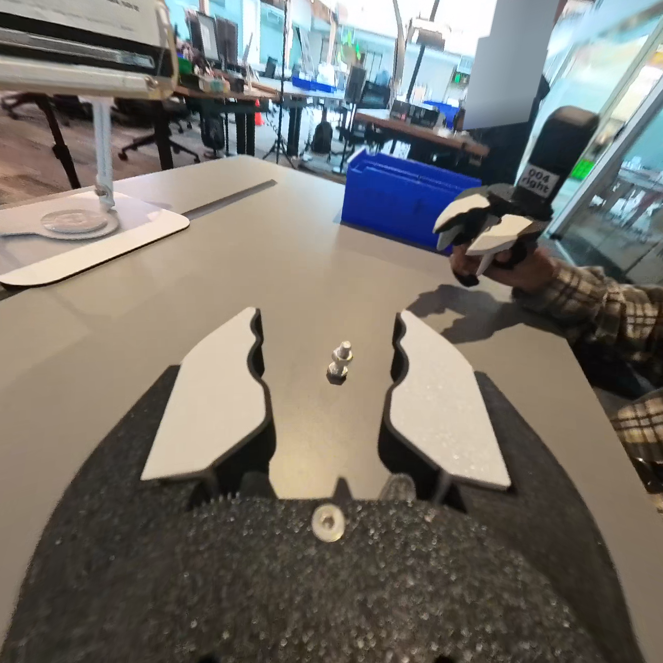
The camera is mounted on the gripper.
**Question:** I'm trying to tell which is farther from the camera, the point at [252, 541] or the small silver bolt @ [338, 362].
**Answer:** The small silver bolt @ [338, 362].

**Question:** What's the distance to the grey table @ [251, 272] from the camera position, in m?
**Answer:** ~0.357 m.

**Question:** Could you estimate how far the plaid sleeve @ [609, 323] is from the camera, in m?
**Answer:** ~0.383 m.

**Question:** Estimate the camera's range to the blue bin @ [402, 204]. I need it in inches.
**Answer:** ~20.0 in.

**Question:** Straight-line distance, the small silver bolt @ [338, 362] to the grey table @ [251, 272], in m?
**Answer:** ~0.188 m.

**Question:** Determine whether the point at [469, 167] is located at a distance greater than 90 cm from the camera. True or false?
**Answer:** True.

